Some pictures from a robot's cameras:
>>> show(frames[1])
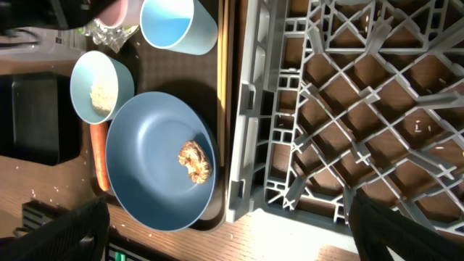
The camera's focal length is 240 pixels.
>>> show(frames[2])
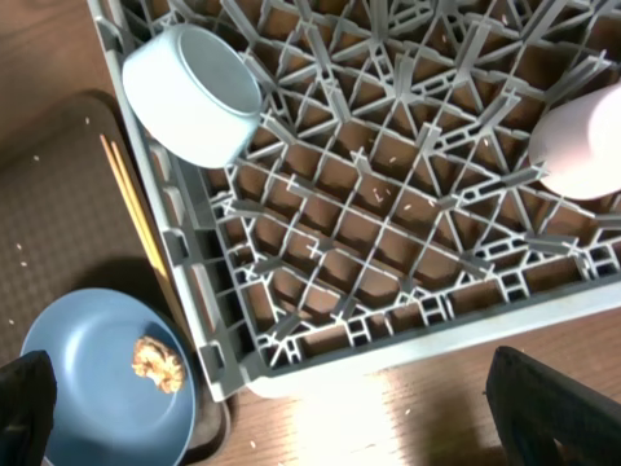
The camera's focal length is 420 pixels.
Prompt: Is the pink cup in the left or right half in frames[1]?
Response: left

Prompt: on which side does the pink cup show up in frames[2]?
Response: right

